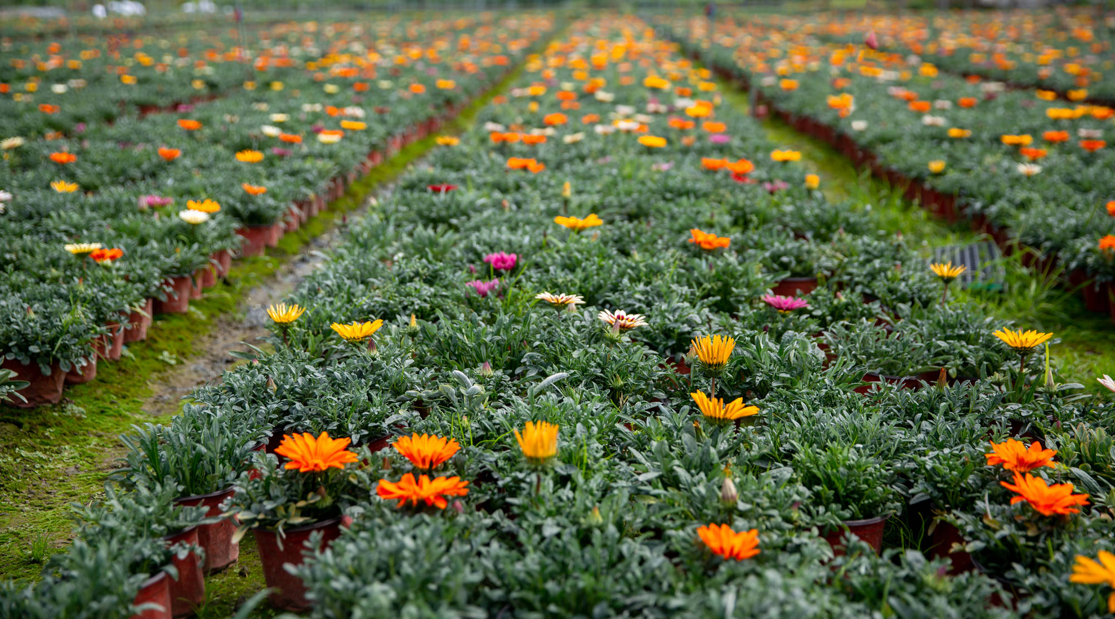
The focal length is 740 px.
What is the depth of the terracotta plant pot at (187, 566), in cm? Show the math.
Endpoints: (183, 530), (190, 615)
Physical size ≈ 21.2 cm
Apparent size = √((190 - 183)² + (615 - 530)²) = 85 px
Depth = focal length · physical size / apparent size = 740 · 21.2 / 85 = 184.6 cm
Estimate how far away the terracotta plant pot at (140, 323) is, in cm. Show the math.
Endpoints: (147, 298), (133, 341)
Physical size ≈ 20.4 cm
Apparent size = √((147 - 133)² + (341 - 298)²) = 45 px
Depth = focal length · physical size / apparent size = 740 · 20.4 / 45 = 335.5 cm
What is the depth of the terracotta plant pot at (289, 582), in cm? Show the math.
Endpoints: (296, 527), (296, 611)
Physical size ≈ 20.7 cm
Apparent size = 611 - 527 = 84 px
Depth = focal length · physical size / apparent size = 740 · 20.7 / 84 = 182.4 cm
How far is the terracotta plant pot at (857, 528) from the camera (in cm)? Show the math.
Endpoints: (825, 537), (883, 534)
Physical size ≈ 14.6 cm
Apparent size = √((883 - 825)² + (537 - 534)²) = 58 px
Depth = focal length · physical size / apparent size = 740 · 14.6 / 58 = 186.3 cm
